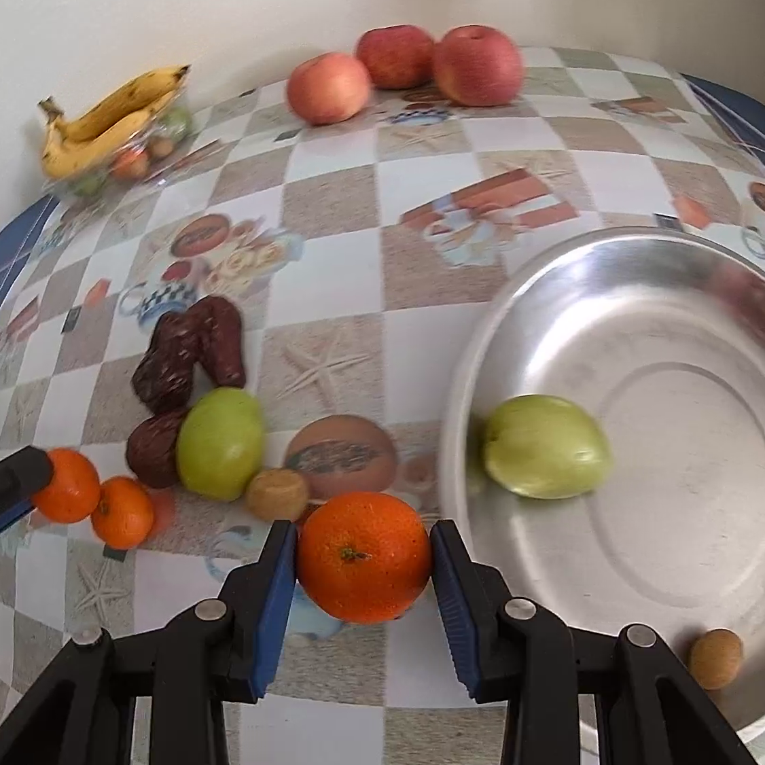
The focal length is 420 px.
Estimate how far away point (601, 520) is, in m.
0.143
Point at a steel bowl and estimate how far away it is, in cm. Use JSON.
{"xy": [710, 403], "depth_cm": 14.3}
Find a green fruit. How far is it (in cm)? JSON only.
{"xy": [544, 446], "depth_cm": 12.6}
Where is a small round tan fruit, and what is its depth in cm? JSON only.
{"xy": [276, 492], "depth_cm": 15.9}
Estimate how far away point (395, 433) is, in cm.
17.7
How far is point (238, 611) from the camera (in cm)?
7.5
